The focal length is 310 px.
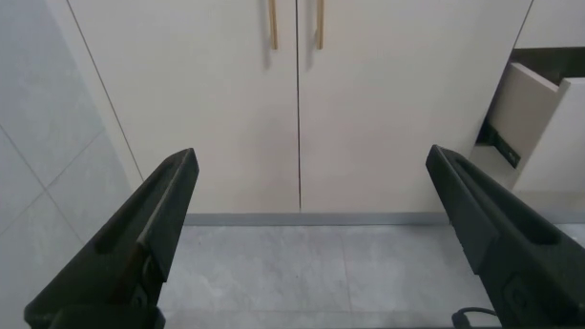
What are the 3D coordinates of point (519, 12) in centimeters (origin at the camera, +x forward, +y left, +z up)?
(51.4, -38.0, 25.4)

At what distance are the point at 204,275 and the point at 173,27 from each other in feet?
1.98

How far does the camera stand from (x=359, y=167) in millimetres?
729

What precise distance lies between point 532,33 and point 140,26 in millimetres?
688

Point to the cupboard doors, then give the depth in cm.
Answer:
(302, 81), 60.0 cm

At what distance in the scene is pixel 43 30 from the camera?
0.52 m

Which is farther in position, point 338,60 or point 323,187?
point 323,187

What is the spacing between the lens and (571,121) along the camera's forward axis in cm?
47.9

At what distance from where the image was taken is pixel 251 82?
1.983 ft

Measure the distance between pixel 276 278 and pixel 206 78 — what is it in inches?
20.55

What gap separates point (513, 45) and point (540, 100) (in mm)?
117

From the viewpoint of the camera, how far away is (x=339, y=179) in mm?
755

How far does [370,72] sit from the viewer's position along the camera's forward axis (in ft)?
1.92

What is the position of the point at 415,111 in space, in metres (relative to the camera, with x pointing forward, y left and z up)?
(0.631, -0.252, 0.109)

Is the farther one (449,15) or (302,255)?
(302,255)

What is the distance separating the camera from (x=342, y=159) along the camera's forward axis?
0.72m

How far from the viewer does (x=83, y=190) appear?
0.61 metres
